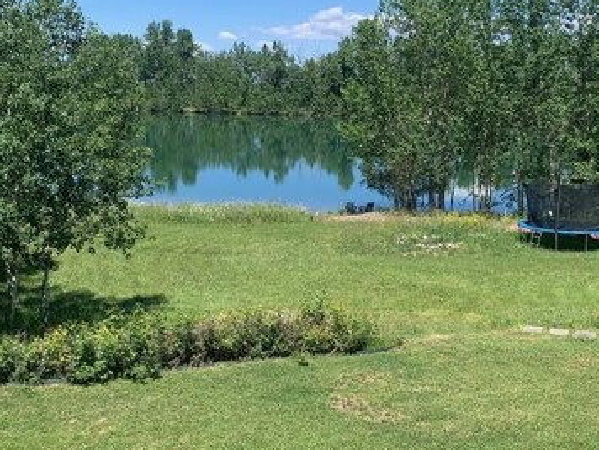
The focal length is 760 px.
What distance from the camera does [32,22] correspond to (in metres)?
15.4

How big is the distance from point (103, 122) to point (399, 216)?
688 inches

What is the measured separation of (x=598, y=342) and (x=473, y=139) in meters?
23.3

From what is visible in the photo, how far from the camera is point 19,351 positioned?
34.2 ft

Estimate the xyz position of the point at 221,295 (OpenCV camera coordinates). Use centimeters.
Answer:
(-169, 152, 1654)

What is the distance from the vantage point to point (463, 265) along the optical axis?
1960 cm

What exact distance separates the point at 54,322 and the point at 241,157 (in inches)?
2202

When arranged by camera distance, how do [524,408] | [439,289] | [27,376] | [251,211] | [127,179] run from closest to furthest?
[524,408] < [27,376] < [127,179] < [439,289] < [251,211]

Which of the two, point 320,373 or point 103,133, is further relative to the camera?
point 103,133

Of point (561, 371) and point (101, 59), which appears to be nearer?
point (561, 371)

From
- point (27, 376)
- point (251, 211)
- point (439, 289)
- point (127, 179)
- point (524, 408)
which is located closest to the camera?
point (524, 408)

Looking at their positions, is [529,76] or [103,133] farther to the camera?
[529,76]

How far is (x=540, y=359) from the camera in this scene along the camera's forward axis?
1066cm

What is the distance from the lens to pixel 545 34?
106ft

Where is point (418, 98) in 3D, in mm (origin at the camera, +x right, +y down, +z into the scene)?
(5353, -5704, 34276)

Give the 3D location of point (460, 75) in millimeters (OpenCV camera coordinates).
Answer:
(7100, -6625, 33530)

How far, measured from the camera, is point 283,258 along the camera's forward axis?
21015 mm

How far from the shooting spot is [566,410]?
8.65 m

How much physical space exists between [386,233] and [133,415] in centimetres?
1753

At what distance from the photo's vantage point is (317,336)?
36.7 feet

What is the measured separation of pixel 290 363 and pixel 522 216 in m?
18.5

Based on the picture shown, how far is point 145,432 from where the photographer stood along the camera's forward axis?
8243 millimetres

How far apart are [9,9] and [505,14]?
82.7ft
